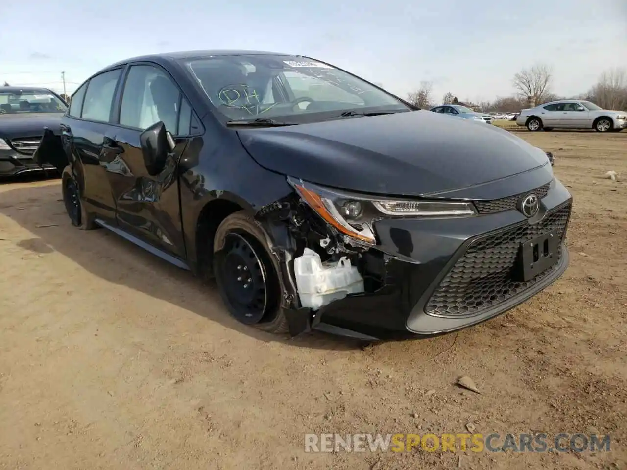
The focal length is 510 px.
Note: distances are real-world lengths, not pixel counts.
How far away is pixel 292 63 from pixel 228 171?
1.51 metres

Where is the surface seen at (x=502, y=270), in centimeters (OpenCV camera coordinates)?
(91, 17, 246)

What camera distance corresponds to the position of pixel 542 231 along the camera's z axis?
258 centimetres

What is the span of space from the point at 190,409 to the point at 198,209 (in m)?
1.20

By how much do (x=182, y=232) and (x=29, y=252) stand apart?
2175 millimetres

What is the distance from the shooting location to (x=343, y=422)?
215cm

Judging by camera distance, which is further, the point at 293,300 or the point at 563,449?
the point at 293,300

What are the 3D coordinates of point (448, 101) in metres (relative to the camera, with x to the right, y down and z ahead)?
(19.50, -19.36, 74.19)

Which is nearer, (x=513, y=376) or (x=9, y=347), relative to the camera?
(x=513, y=376)

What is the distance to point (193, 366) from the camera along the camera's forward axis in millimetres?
2625

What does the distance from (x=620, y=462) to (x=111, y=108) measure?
4.04 meters

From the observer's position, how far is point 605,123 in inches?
768

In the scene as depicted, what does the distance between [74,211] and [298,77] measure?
9.78 feet

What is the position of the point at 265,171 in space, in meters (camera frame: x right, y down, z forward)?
(-0.24, -0.32, 2.61)

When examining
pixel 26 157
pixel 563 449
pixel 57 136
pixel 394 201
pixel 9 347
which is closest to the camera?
pixel 563 449

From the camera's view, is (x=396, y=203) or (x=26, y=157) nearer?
(x=396, y=203)

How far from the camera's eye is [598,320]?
114 inches

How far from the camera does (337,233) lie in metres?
2.32

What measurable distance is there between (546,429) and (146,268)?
3.07 m

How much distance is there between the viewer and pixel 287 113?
3.19 m

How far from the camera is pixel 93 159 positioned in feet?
14.3

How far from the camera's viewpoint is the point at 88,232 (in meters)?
5.16

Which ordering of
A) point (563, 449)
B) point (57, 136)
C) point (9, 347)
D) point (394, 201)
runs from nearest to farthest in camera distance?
1. point (563, 449)
2. point (394, 201)
3. point (9, 347)
4. point (57, 136)
